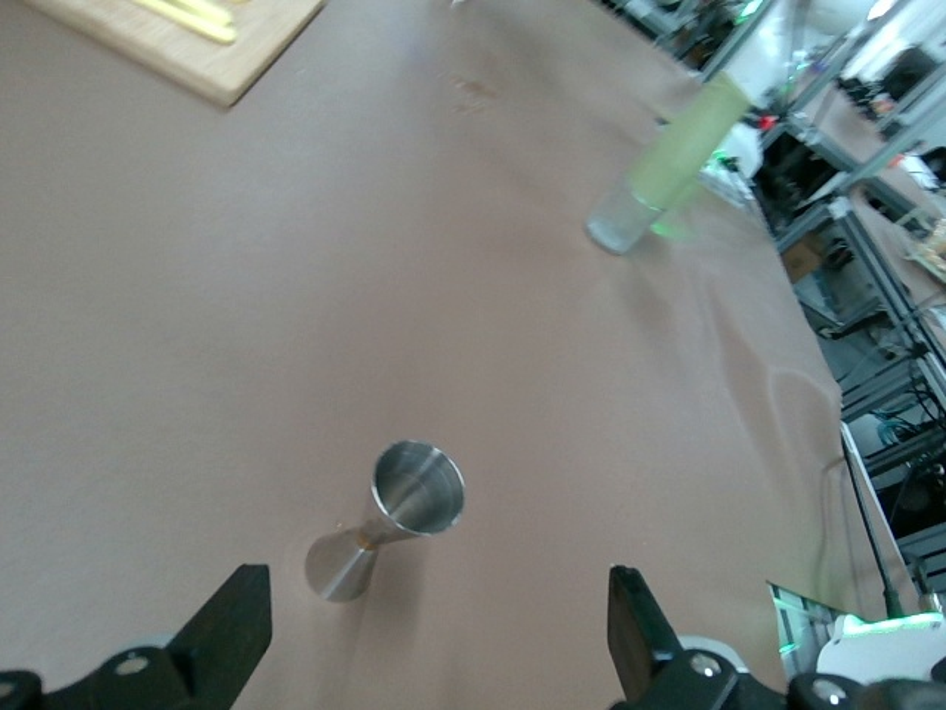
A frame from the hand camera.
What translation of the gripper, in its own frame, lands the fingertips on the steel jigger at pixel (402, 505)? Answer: 1.1 in left, 0.8 in down, 4.9 in forward
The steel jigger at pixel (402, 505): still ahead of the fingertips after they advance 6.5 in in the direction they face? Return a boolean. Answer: false
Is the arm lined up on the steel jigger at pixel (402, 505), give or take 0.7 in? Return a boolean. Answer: false
